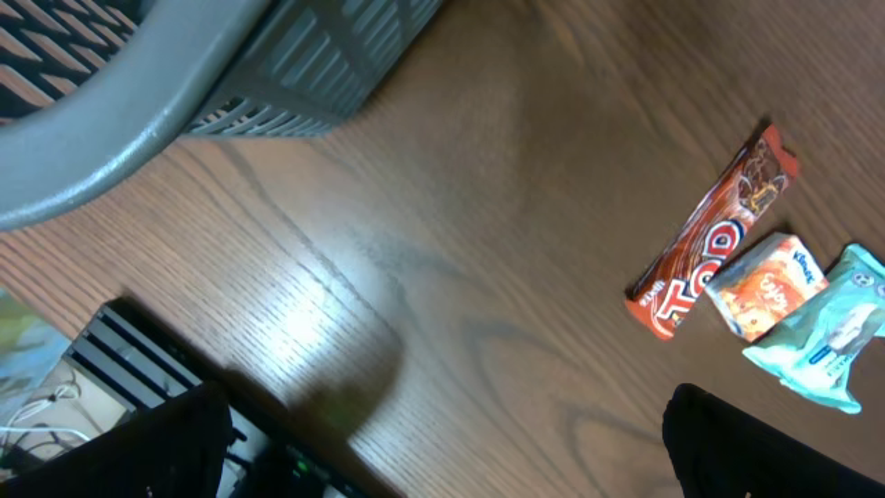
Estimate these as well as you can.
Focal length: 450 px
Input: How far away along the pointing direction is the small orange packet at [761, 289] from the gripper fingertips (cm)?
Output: Still 21.7 cm.
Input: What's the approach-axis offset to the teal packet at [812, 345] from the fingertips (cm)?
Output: Roughly 20.0 cm ahead of the tips.
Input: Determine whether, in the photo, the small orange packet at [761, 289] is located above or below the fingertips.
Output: The small orange packet at [761, 289] appears above the fingertips in the photo.
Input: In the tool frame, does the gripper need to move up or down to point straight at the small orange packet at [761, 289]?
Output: You'd move down.
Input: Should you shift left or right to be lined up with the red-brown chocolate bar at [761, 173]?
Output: right
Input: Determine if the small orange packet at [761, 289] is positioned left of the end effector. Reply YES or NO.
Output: NO
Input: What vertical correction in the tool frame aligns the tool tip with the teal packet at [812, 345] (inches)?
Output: The gripper should go 5.5 in down.
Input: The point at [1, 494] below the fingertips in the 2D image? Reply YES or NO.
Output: YES.
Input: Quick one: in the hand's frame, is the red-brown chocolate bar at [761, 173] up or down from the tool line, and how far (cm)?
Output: Go 2.4 cm down.
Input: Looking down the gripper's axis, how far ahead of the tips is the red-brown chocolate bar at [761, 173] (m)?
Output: Estimated 0.257 m.
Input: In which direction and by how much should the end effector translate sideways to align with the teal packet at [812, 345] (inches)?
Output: 10.9 in right, more or less.
